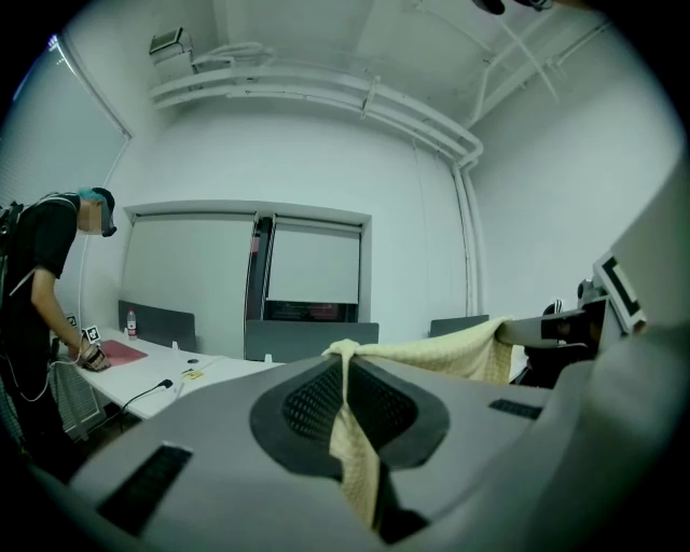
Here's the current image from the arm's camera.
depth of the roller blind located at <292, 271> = 1.16 m
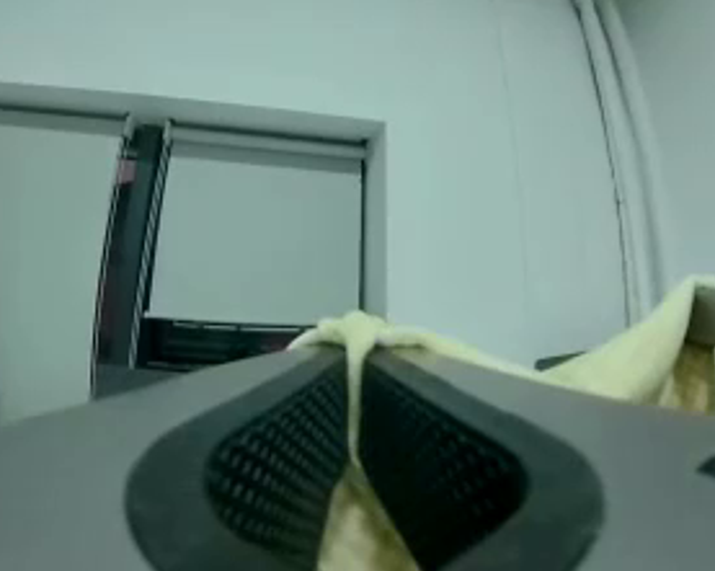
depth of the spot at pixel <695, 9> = 1.14 m
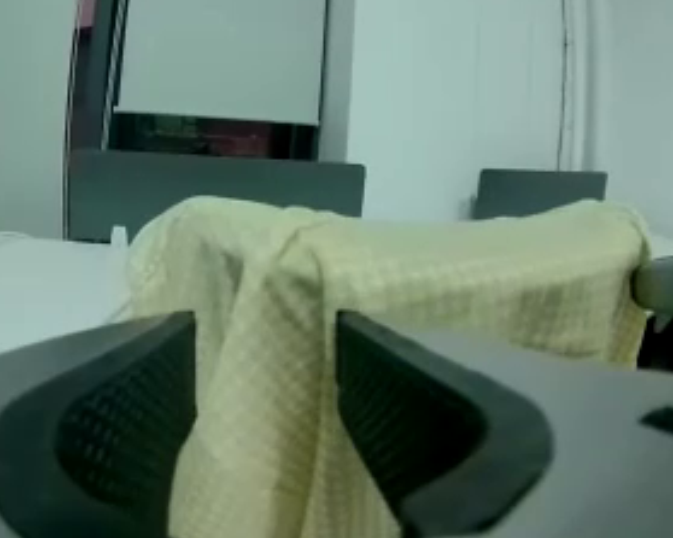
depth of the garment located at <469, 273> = 0.13 m
